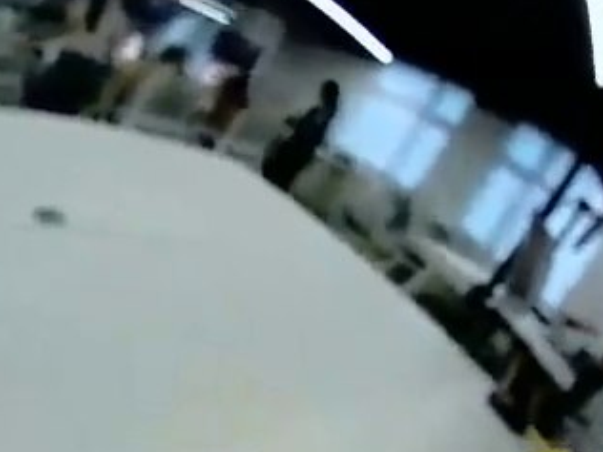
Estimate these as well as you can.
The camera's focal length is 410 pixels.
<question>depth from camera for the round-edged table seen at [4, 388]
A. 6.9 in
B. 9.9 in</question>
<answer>A</answer>
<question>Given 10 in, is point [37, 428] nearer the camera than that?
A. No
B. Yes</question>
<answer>B</answer>
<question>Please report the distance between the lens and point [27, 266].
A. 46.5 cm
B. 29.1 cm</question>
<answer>B</answer>
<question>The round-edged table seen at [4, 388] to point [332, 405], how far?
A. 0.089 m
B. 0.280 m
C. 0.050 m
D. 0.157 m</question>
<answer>B</answer>
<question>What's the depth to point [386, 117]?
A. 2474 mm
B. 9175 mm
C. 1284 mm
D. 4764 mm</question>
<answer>D</answer>
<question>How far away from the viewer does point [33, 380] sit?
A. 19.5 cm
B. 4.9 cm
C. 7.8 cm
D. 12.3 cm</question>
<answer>A</answer>
